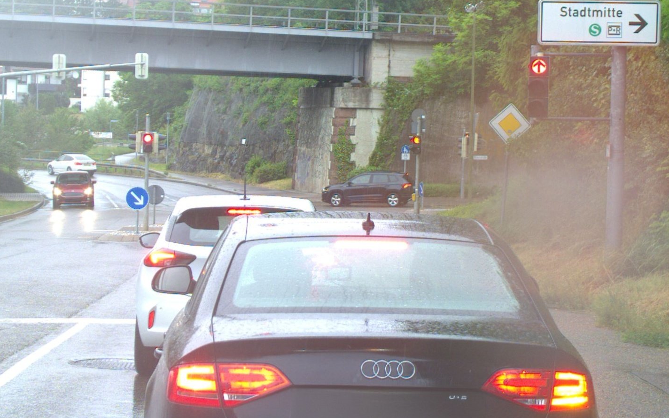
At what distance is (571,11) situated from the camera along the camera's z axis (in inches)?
836

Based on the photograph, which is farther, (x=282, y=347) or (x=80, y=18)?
(x=80, y=18)

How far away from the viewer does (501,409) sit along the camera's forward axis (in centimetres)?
557

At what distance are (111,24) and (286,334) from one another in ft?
243

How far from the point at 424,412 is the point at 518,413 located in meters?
0.32

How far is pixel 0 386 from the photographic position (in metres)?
11.9

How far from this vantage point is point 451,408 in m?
5.53

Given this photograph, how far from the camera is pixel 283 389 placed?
18.3 feet

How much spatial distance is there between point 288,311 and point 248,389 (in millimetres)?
307

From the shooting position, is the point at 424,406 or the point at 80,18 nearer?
the point at 424,406

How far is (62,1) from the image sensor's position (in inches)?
3014

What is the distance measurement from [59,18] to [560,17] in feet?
190

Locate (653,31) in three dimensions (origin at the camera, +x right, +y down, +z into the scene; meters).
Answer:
(4.19, -2.32, 21.24)

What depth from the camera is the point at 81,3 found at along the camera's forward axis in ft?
252

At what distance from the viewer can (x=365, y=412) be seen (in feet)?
18.2

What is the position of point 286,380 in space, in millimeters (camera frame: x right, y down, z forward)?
(-167, 589, 5547)

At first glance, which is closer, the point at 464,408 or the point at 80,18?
the point at 464,408

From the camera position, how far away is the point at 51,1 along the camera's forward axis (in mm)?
76456

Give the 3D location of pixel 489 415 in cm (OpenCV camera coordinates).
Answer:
(54, 71, 557)

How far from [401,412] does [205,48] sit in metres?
75.0

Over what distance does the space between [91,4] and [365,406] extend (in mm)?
73135
